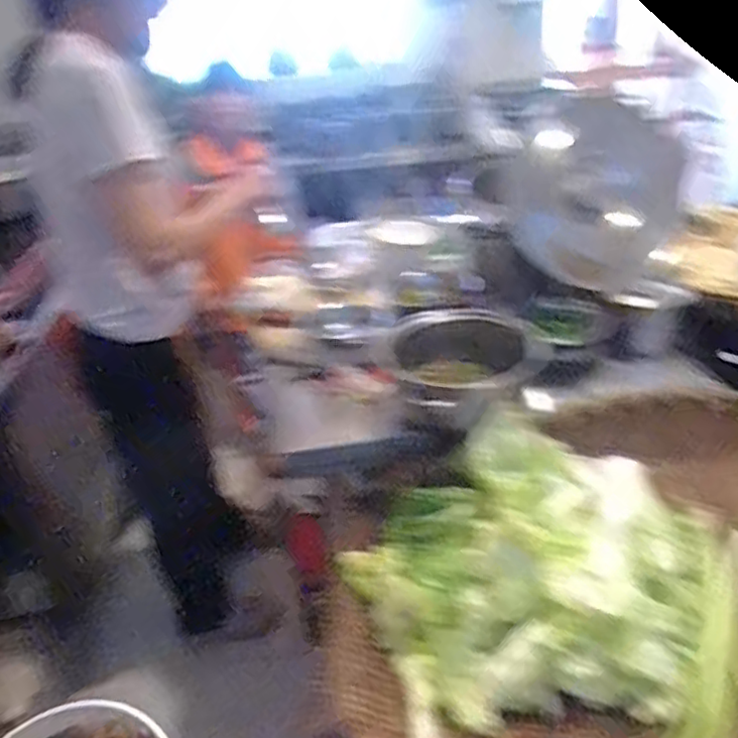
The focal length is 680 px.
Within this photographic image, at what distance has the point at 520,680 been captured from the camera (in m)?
0.793

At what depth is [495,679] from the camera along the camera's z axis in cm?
79.6

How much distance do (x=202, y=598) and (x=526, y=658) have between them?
3.408 ft

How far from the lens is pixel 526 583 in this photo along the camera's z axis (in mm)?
810

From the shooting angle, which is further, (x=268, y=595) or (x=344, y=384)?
(x=268, y=595)

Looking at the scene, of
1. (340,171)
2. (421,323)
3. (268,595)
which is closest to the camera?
(421,323)

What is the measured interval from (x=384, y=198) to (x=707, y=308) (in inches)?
49.25

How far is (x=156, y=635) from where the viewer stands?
1604 millimetres

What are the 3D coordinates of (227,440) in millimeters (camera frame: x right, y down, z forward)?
(-329, 165, 1588)

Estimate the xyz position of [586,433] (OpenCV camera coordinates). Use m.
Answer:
(0.331, 0.098, 1.043)

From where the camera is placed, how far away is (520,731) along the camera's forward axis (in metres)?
0.773

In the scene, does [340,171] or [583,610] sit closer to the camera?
[583,610]

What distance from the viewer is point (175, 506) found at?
5.208 feet

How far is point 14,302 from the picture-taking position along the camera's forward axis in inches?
53.97

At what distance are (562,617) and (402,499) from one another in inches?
9.99

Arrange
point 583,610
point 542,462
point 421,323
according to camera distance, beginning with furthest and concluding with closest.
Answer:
point 421,323 → point 542,462 → point 583,610

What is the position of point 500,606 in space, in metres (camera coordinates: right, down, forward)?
(0.155, 0.280, 0.807)

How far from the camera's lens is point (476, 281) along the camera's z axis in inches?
49.58

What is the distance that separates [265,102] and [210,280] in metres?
0.888

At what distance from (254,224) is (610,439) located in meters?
0.760

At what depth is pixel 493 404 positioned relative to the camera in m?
0.937

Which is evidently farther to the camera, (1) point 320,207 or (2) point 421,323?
(1) point 320,207

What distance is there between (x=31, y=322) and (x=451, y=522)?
0.959 metres
